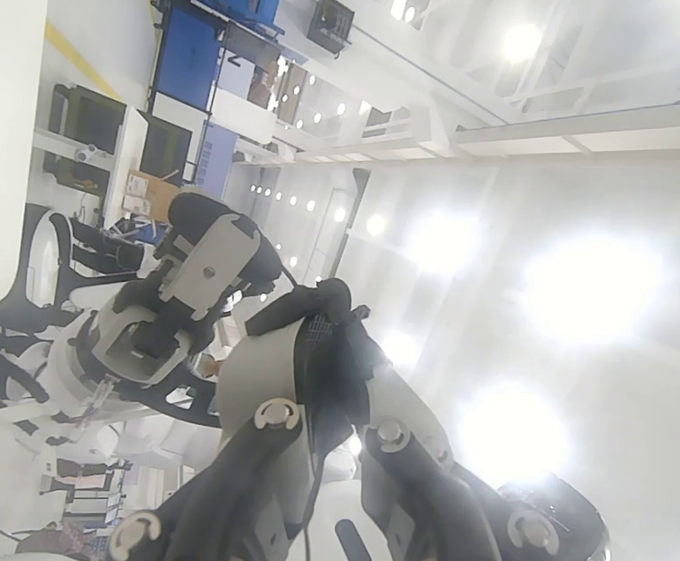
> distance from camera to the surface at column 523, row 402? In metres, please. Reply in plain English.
From the lens, the surface at column 523, row 402 is about 3.94 metres away.
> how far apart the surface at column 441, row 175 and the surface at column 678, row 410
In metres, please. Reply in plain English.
The segment joining the surface at column 441, row 175 and the surface at column 678, row 410 has a length of 3.83 metres.
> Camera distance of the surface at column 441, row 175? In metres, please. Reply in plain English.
Measured from the camera, the surface at column 441, row 175 is 5.63 metres away.
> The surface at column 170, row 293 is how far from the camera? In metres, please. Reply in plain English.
The distance between the camera and the surface at column 170, row 293 comes out to 0.19 metres.
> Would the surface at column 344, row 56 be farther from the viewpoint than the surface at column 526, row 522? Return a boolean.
True
